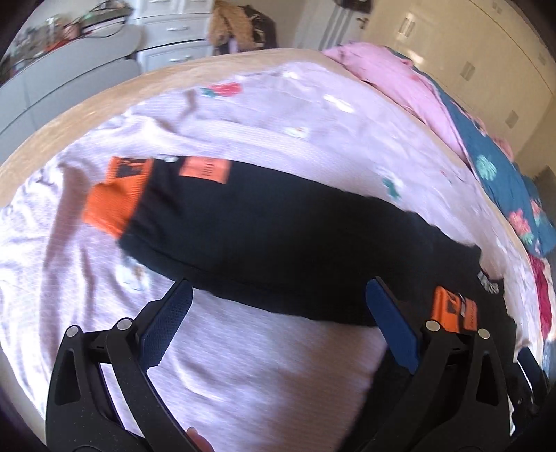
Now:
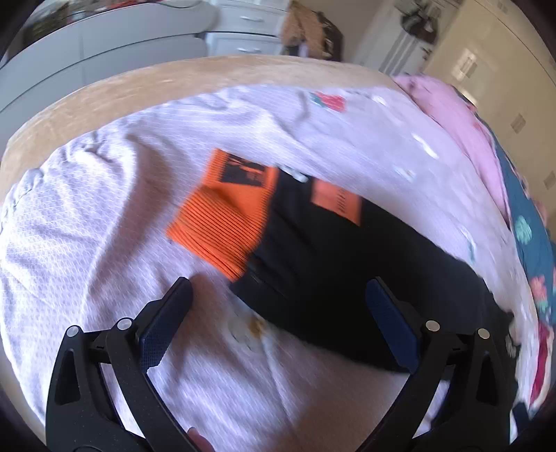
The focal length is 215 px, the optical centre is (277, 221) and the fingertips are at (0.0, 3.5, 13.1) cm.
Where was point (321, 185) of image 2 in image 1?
[190, 160]
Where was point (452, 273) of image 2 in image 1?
[359, 211]
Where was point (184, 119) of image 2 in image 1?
[96, 142]
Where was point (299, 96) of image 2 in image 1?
[185, 95]
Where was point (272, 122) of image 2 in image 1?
[154, 124]
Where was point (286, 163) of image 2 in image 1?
[167, 151]
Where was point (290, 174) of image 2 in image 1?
[162, 159]
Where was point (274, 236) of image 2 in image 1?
[145, 204]
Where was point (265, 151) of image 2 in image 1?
[154, 148]
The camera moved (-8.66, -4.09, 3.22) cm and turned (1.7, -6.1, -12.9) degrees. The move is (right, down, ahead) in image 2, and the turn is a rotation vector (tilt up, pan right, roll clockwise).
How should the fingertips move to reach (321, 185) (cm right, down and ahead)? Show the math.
In image 1: (190, 160)
Lens distortion: too large to triangulate
Estimated depth ≈ 17.5 cm
Right of the camera = (x − centre x) × depth / focal length = (321 − 277) × 17.5 / 215 = 3.6 cm
Down from the camera = (y − centre y) × depth / focal length = (185 − 221) × 17.5 / 215 = -2.9 cm
Offset = (right, down, depth) − fingertips = (3.6, -2.9, 17.5) − (0.0, 3.5, 13.1) = (3.6, -6.4, 4.4) cm
Between the fingers? no
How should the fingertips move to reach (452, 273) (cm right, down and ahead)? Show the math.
In image 1: (359, 211)
Lens distortion: too large to triangulate
Estimated depth ≈ 17.2 cm
Right of the camera ≈ 19.3 cm
Down from the camera ≈ 5.7 cm
Offset = (right, down, depth) − fingertips = (19.3, 5.7, 17.2) − (0.0, 3.5, 13.1) = (19.3, 2.2, 4.1) cm
Between the fingers? no
